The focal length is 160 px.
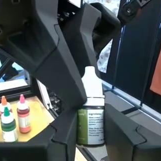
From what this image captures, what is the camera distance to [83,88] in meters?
0.101

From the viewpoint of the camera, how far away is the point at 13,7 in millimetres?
99

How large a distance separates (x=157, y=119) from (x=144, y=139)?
2192 mm

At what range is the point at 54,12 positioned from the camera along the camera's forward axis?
10.7cm

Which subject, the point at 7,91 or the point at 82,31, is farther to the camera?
the point at 7,91

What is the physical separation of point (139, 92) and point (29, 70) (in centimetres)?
220.3

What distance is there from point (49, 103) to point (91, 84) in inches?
20.27

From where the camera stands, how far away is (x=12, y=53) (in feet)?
0.379

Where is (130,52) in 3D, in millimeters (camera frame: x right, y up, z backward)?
(651, 360, -2132)

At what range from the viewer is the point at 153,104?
2.029m

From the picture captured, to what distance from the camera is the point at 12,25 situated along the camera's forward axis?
10.9 centimetres

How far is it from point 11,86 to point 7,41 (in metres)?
0.668

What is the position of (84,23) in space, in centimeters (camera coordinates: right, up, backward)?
(0.3, 4.7, -13.5)

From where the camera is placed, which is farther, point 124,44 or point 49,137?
point 124,44

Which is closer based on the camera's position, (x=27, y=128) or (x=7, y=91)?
(x=27, y=128)

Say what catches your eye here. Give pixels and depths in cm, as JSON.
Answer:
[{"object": "small bottle", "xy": [91, 115], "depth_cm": 9.6}]

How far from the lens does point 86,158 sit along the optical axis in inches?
16.14

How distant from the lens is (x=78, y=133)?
0.096m
